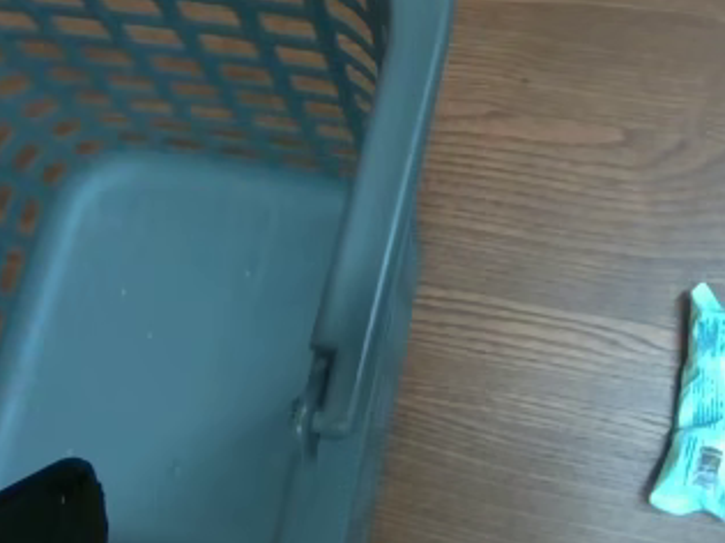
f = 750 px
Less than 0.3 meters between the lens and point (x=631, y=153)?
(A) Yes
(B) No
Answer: B
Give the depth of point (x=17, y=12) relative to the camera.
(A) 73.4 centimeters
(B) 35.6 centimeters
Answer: B
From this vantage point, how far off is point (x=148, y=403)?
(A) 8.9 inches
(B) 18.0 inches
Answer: B
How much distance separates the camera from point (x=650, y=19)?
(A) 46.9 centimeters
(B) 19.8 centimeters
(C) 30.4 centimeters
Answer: A
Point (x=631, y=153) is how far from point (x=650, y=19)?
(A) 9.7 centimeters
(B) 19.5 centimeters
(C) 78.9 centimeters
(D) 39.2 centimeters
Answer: A
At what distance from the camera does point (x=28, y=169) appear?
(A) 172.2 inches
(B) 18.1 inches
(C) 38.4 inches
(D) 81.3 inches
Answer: B
